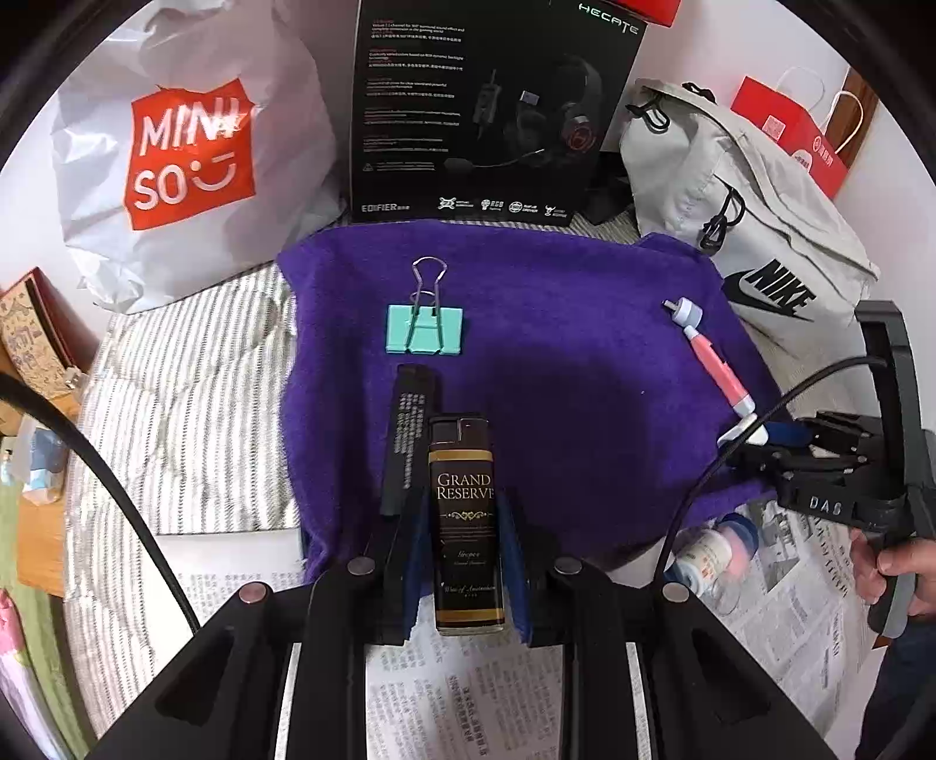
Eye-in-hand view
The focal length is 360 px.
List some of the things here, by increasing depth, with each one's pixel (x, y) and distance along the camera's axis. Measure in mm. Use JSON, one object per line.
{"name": "newspaper", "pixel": [210, 569], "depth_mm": 129}
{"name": "small plastic bottle", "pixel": [729, 547], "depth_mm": 146}
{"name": "teal binder clip", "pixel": [414, 328], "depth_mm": 197}
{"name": "purple towel", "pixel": [601, 412], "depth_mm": 205}

